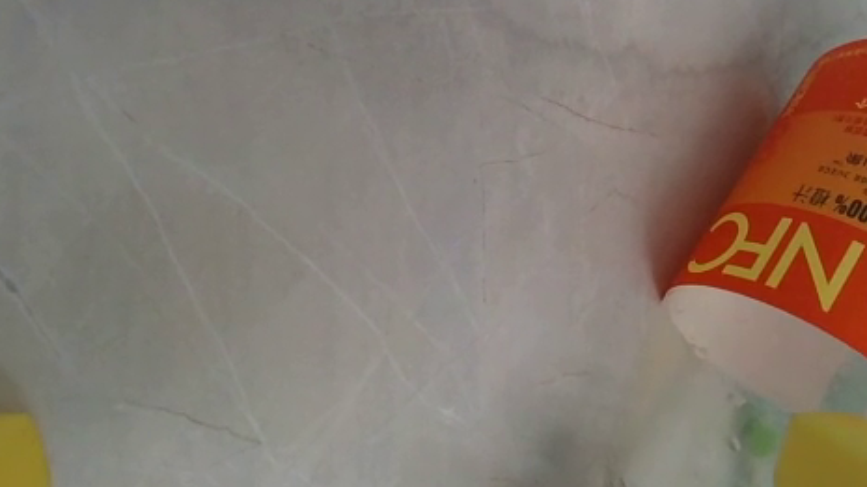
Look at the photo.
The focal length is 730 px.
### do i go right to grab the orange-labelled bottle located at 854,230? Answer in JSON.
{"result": true}

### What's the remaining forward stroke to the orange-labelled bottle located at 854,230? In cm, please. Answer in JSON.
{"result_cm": 5.7}

